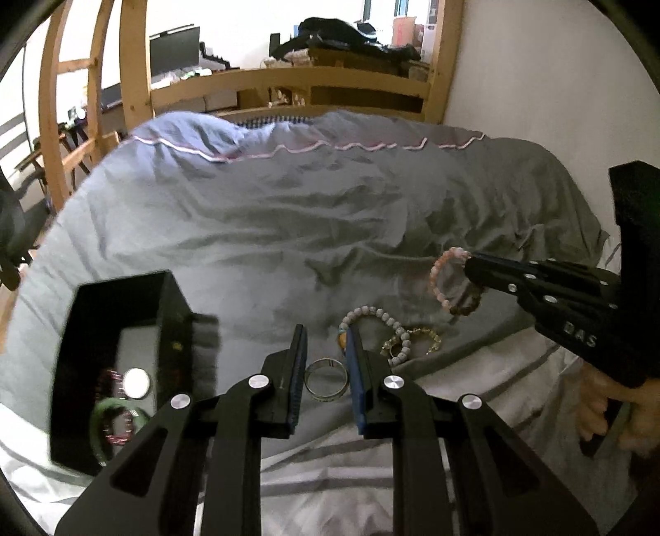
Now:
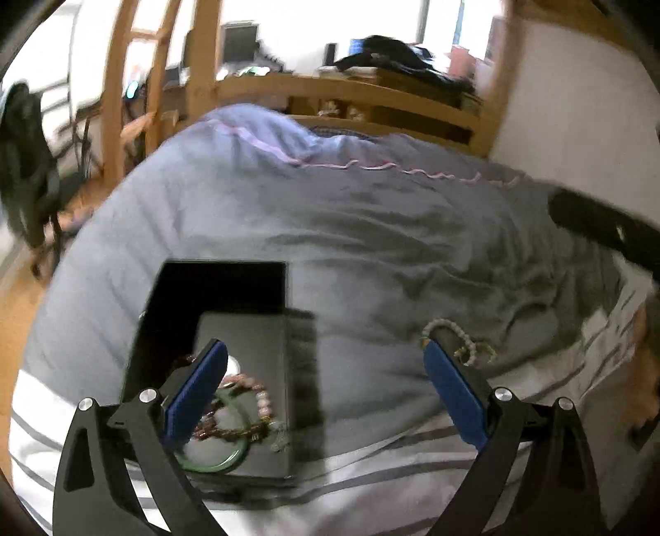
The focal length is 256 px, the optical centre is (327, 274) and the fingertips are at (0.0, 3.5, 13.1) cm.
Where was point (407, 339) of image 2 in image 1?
[323, 335]
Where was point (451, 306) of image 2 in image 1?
[379, 290]
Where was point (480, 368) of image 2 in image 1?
[416, 361]
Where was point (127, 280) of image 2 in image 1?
[62, 309]
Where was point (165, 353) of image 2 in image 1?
[88, 372]
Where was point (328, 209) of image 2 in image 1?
[241, 203]
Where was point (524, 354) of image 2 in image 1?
[477, 338]
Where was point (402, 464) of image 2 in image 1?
[304, 479]
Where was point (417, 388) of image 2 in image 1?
[327, 392]
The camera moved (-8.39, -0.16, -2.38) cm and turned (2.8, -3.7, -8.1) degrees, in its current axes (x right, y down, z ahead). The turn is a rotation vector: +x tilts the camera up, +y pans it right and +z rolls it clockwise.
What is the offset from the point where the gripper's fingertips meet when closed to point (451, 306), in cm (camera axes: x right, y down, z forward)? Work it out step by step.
In image 1: (379, 290)
Lens distortion: too large to triangulate
Estimated depth: about 28.3 cm
Right of the camera: about 15.0 cm
Down from the camera: about 3.9 cm
Offset = (right, down, depth) - fingertips = (15.0, 3.9, 28.3) - (0.0, 3.5, 13.1) = (15.0, 0.4, 15.2) cm
If I closed now, would that point be between the fingertips? no
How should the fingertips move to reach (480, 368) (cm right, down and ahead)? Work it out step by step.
In image 1: (416, 361)
Lens distortion: too large to triangulate
Estimated depth: about 22.7 cm
Right of the camera: about 16.5 cm
Down from the camera: about 10.2 cm
Offset = (right, down, depth) - fingertips = (16.5, 10.2, 22.7) - (0.0, 3.5, 13.1) = (16.5, 6.7, 9.6) cm
If I closed now, would that point be between the fingertips? no
